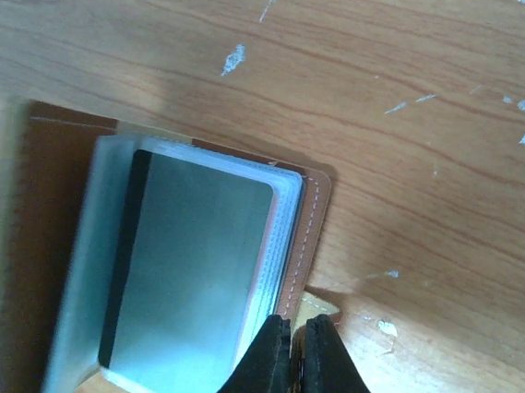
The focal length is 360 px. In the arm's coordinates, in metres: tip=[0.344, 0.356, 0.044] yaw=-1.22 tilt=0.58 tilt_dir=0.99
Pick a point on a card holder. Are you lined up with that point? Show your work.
Card holder: pixel (313, 219)
Going straight down, the gripper lands at: (333, 299)
Error right in the picture ≈ -0.006 m
Error up in the picture ≈ 0.027 m
Picture right, in the arm's axes = (cos(yaw), sin(yaw)) = (cos(-1.22), sin(-1.22)) = (0.344, -0.939)
Picture up, in the arm's axes = (-sin(yaw), cos(yaw)) = (0.939, 0.344)
Move = error right × picture right + error up × picture up = -0.006 × (0.344, -0.939) + 0.027 × (0.939, 0.344) = (0.023, 0.015) m
Target = tip + move = (0.344, 0.356) + (0.023, 0.015) = (0.367, 0.371) m
Length of the move = √(0.023² + 0.015²) = 0.027 m
Lined up (within 0.02 m)? 0.027 ≥ 0.02, so no
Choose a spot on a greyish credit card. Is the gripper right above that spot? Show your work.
Greyish credit card: pixel (198, 265)
Going straight down, the gripper lands at: (333, 299)
Error right in the picture ≈ -0.048 m
Error up in the picture ≈ 0.010 m
Picture right, in the arm's axes = (cos(yaw), sin(yaw)) = (cos(-1.22), sin(-1.22)) = (0.344, -0.939)
Picture up, in the arm's axes = (-sin(yaw), cos(yaw)) = (0.939, 0.344)
Move = error right × picture right + error up × picture up = -0.048 × (0.344, -0.939) + 0.010 × (0.939, 0.344) = (-0.007, 0.049) m
Target = tip + move = (0.344, 0.356) + (-0.007, 0.049) = (0.337, 0.405) m
Length of the move = √((-0.007)² + 0.049²) = 0.049 m
Lined up (within 0.02 m)? 0.049 ≥ 0.02, so no
